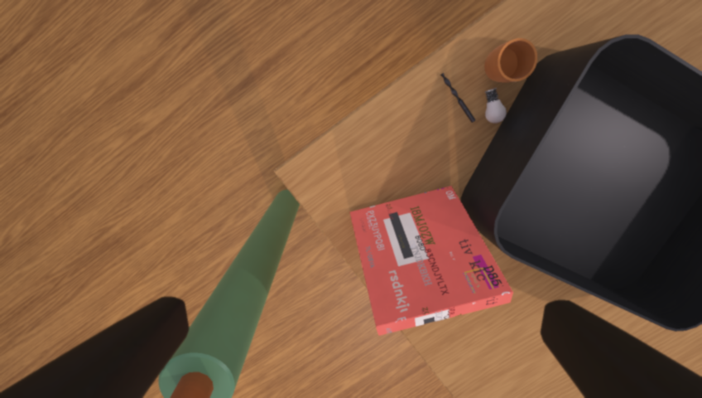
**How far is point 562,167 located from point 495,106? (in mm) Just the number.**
113

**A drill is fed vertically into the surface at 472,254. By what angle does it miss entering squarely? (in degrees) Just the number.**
61

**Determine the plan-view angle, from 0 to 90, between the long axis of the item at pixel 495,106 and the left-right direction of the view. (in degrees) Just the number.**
71

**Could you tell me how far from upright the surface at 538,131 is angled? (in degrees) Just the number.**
0

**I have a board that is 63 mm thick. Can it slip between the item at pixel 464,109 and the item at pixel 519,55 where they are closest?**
no

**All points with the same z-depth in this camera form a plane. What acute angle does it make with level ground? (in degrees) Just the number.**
15

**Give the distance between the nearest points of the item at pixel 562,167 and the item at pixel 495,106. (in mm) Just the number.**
6

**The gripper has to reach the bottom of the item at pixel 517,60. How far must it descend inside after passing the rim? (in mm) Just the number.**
28

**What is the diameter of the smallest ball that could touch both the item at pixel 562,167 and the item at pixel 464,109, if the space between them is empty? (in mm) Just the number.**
29

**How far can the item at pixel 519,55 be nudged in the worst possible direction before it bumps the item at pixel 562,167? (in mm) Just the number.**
14

